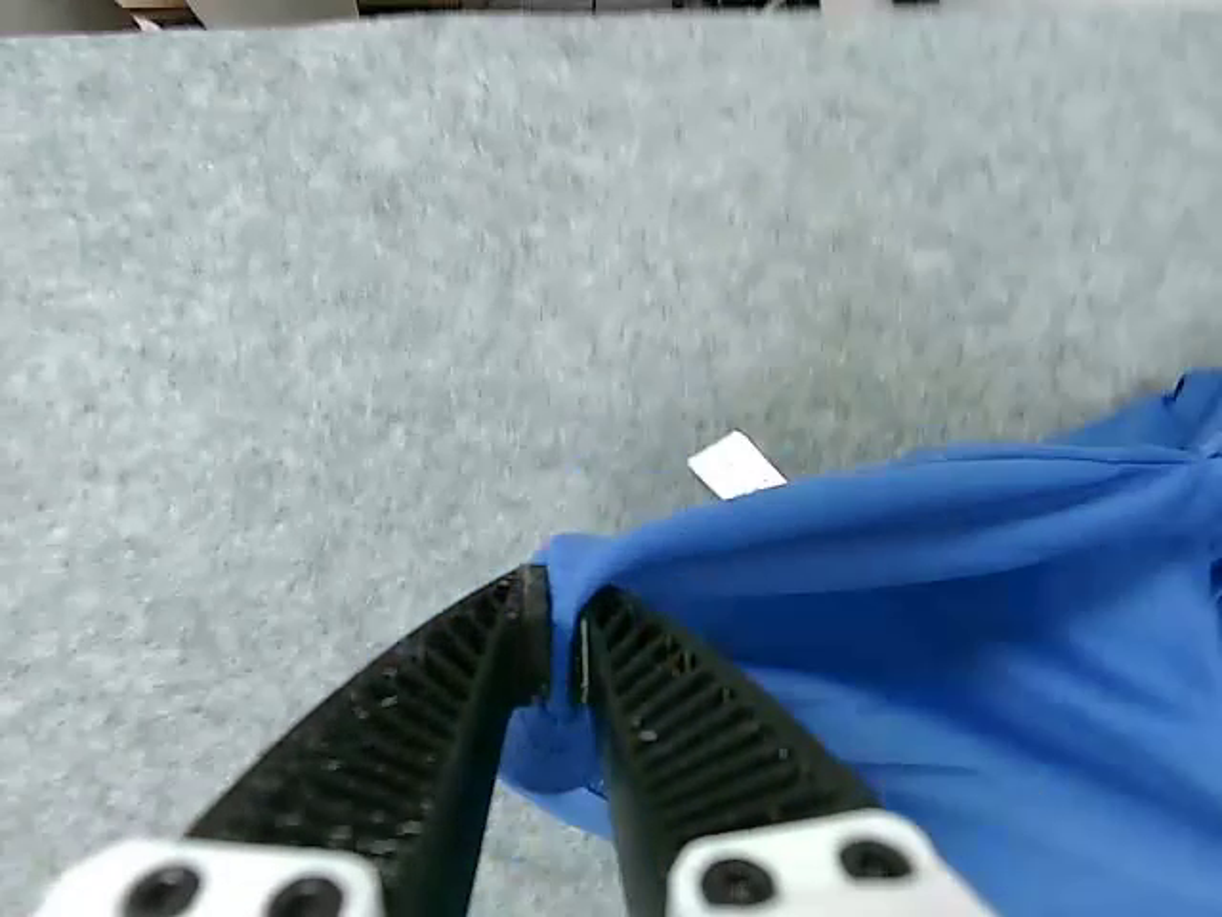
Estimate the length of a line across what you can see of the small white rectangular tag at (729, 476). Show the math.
Real size ≈ 2.1 cm
Edge pixels: (712, 492), (759, 450)
Apparent size = √((759 − 712)² + (492 − 450)²) = 63 px
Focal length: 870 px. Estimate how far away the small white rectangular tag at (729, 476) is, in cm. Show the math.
Depth = focal length × real size / apparent size = 870 × 2.1 / 63 = 29.0 cm
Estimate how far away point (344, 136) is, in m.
0.299
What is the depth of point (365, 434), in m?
0.277
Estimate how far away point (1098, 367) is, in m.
0.296
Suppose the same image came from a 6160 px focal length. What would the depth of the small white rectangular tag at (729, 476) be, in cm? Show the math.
Depth = focal length × real size / apparent size = 6160 × 2.1 / 63 = 205.3 cm
